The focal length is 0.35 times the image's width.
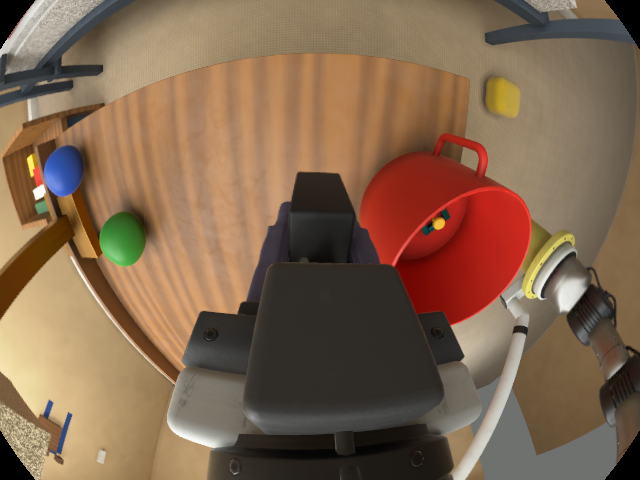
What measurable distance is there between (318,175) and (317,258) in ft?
0.198

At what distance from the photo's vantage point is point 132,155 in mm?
285

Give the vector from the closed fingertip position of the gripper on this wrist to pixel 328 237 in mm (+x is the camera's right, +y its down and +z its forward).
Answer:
(7, 20, -64)

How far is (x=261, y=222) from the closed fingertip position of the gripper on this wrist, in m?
0.227

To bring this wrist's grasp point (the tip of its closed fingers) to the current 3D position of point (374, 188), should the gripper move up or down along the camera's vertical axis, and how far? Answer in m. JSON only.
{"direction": "up", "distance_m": 0.053}

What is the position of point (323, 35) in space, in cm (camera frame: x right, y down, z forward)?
(1.5, -90.0, 69.8)

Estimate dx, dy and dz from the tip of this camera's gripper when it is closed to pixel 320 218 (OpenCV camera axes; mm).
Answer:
(3, 11, -70)

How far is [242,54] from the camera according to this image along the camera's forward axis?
28.55 inches

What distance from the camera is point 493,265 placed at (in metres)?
0.283

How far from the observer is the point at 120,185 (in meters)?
0.311

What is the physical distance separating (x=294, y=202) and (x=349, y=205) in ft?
0.084

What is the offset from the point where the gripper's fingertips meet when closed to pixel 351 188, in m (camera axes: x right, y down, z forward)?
(0.052, -0.060, 0.178)

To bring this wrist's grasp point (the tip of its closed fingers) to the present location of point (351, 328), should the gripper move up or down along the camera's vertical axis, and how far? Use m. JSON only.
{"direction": "down", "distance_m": 0.036}

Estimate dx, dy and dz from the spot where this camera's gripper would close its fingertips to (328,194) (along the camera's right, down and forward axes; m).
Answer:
(0.007, -0.003, -0.054)

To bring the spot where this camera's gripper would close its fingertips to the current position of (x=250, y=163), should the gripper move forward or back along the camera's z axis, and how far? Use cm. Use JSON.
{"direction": "forward", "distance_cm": 14.9}

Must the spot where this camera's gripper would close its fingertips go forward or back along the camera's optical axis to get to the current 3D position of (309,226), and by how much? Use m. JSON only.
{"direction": "back", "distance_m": 0.068}

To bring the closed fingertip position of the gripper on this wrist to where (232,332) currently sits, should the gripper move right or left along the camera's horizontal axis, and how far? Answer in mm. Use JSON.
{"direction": "left", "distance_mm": 22}

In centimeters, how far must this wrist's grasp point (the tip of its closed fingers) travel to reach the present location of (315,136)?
18.4

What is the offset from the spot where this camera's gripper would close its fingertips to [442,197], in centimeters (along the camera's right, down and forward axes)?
(11.7, -1.9, 1.8)
